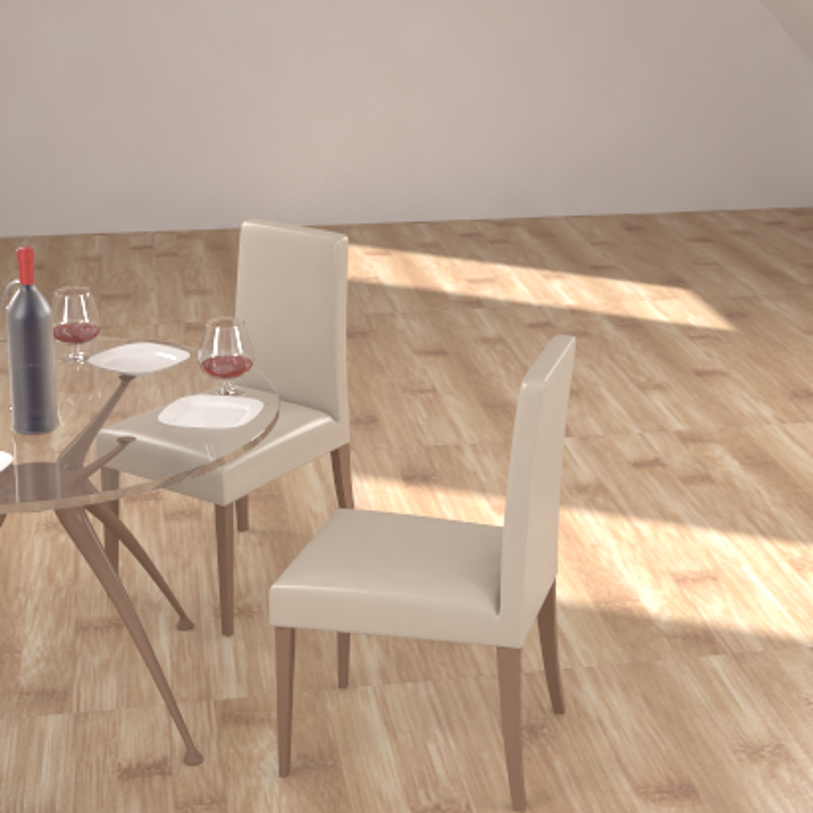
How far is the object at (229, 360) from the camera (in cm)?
432.7
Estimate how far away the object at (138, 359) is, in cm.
455.8
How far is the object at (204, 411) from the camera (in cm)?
415.8
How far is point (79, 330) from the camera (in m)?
4.52
